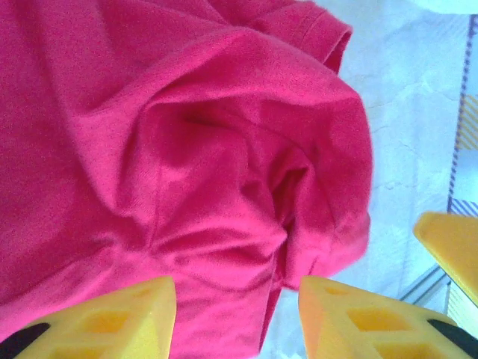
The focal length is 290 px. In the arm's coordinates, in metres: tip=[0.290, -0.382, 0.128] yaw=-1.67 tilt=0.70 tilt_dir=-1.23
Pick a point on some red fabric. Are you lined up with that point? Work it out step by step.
Red fabric: at (184, 140)
Going straight down, the gripper lands at: (168, 243)
Gap right in the image ≈ 0.011 m
Gap up in the image ≈ 0.045 m
Image right, in the arm's axes = (cos(yaw), sin(yaw)) = (cos(-1.67), sin(-1.67)) = (-0.099, -0.995)
Image up, in the arm's axes = (-sin(yaw), cos(yaw)) = (0.995, -0.099)
Move = gap right × image right + gap up × image up = 0.011 × (-0.099, -0.995) + 0.045 × (0.995, -0.099) = (0.044, -0.015) m
New position = tip + move = (0.290, -0.382) + (0.044, -0.015) = (0.334, -0.397) m
Length of the move = √(0.044² + (-0.015)²) = 0.046 m
Lined up (within 0.02 m)? 0.046 ≥ 0.02, so no
